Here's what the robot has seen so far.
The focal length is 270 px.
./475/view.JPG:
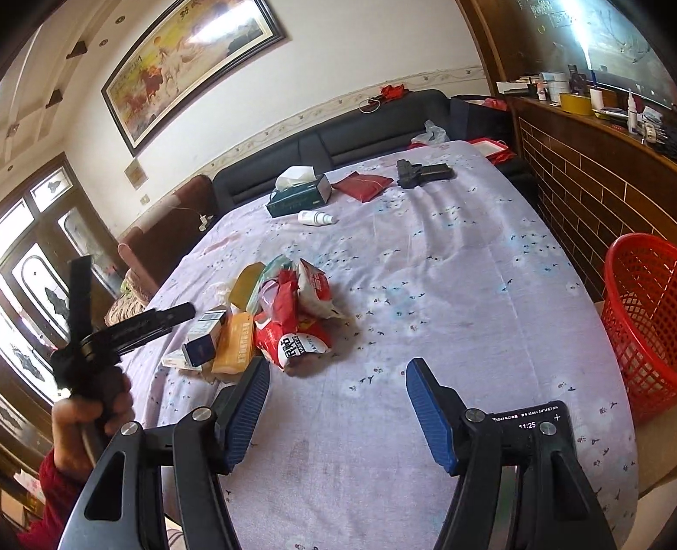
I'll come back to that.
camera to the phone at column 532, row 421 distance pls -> 13 centimeters
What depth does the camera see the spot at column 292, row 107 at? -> 160 centimeters
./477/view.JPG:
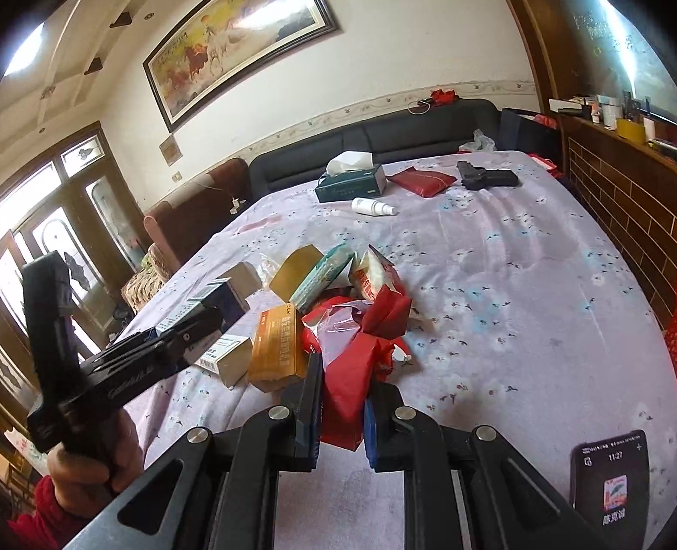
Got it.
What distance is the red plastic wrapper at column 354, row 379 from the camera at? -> 9 centimeters
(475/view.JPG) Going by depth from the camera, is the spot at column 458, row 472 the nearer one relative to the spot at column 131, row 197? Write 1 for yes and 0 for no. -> 1
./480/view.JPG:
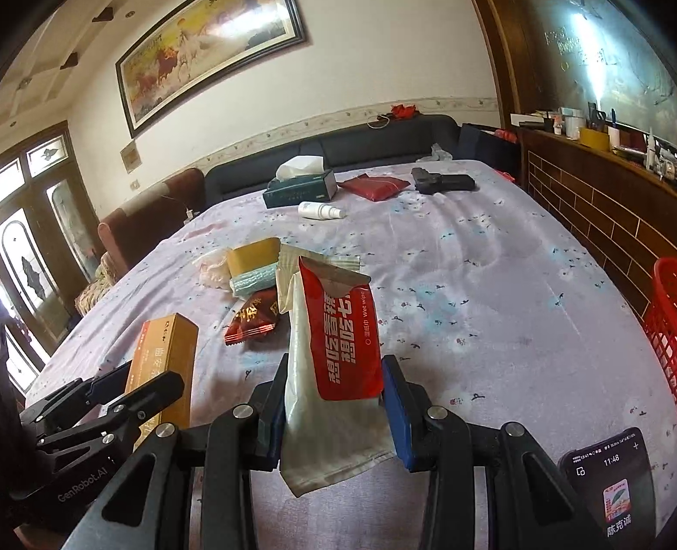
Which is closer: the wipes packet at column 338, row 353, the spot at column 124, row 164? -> the wipes packet at column 338, row 353
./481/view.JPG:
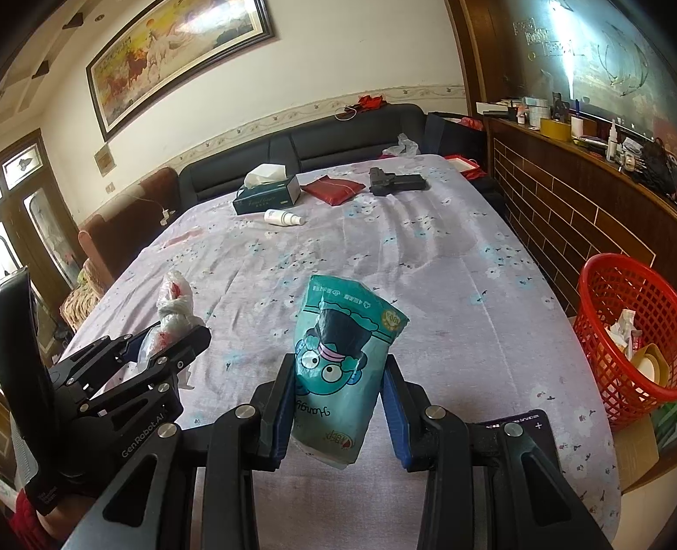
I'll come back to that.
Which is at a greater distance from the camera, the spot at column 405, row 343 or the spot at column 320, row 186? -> the spot at column 320, row 186
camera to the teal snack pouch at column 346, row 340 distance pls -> 11 centimeters
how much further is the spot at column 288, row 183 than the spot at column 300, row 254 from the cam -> 16 centimeters
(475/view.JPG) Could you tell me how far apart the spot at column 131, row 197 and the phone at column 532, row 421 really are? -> 347 centimeters
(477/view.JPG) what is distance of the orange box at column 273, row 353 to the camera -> 24 centimeters
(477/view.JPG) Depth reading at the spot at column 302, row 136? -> 181 centimeters
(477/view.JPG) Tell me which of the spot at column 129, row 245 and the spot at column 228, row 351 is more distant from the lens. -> the spot at column 129, row 245
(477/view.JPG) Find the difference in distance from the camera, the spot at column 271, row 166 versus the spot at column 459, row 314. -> 158 centimeters
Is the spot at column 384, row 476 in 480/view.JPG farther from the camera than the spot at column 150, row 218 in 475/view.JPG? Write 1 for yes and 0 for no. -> 0
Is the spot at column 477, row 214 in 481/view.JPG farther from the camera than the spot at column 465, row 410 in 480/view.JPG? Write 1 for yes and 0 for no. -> 1
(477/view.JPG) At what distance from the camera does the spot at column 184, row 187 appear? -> 160 centimeters
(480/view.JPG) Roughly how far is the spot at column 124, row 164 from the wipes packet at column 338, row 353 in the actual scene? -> 320 centimeters
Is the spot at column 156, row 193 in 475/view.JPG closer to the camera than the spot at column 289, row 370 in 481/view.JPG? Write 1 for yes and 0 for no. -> 0
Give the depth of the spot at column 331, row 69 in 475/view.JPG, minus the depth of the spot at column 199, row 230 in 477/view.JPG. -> -28 centimeters
